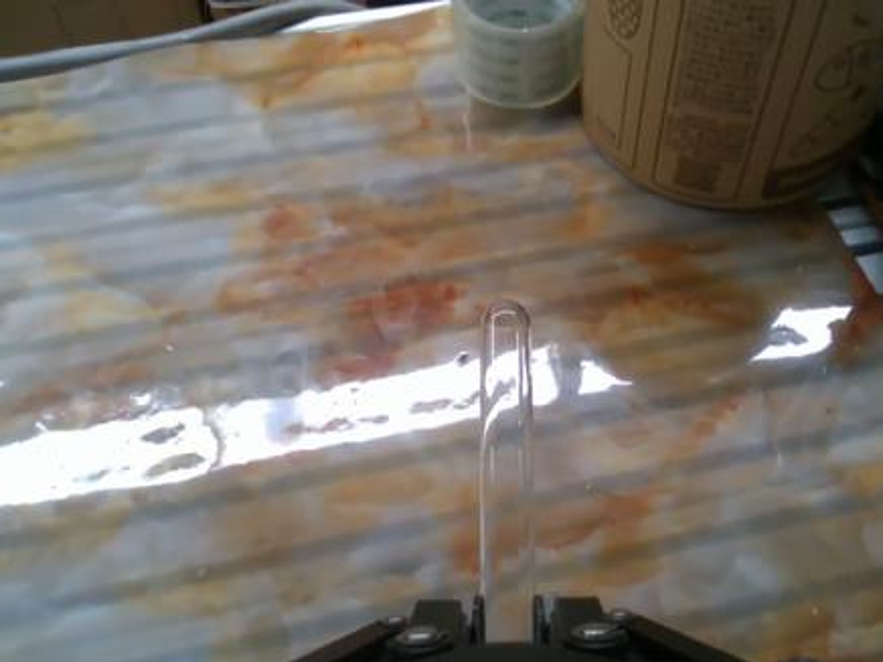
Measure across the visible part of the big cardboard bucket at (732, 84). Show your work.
Physical size ≈ 18.2 cm
Edges: (584, 104), (877, 104)
Size in pixels = 877 − 584 = 293 px
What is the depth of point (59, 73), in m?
0.658
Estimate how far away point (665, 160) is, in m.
0.578
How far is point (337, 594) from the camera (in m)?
0.458
